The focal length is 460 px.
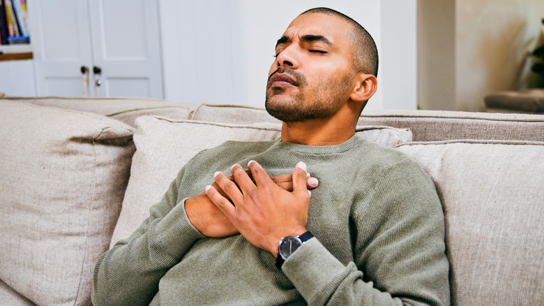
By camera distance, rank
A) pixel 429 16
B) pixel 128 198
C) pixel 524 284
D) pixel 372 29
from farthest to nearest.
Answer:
pixel 429 16
pixel 372 29
pixel 128 198
pixel 524 284

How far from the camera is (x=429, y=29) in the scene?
5.08 meters

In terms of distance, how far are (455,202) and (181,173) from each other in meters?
0.61

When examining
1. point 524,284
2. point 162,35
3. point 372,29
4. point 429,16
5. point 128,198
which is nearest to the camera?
point 524,284

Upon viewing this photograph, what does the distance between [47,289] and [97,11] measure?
2249 millimetres

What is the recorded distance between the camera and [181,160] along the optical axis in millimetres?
1220

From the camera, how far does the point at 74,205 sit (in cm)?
129

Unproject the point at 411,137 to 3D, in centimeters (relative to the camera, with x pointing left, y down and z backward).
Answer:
(-34, -4, -112)

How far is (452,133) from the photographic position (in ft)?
3.59

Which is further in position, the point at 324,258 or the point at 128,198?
the point at 128,198

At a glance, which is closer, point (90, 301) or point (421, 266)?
point (421, 266)

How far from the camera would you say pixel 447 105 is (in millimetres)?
5020

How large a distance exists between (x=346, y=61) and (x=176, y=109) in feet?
2.47

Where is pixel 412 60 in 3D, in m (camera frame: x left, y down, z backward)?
(-0.71, -0.47, -2.34)

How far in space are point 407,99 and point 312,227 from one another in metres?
1.75

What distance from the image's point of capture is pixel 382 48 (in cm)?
231

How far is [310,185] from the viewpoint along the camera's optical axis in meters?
0.89

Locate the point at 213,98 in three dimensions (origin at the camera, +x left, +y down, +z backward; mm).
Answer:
(372, -346, -2930)

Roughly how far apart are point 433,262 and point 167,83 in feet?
7.59

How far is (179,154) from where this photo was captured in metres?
1.23

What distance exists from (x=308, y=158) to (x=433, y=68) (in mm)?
4588

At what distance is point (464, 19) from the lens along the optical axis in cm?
469
